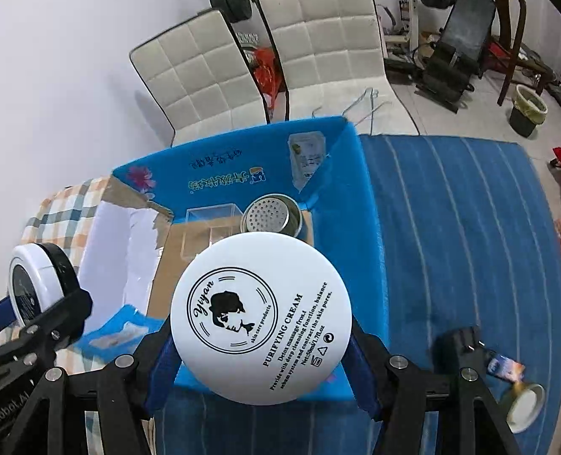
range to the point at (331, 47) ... 29.6 in
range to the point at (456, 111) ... 46.3 in
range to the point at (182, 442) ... 9.2 in
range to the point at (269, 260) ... 3.3 in
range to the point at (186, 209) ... 13.9 in
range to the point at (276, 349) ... 3.2 in
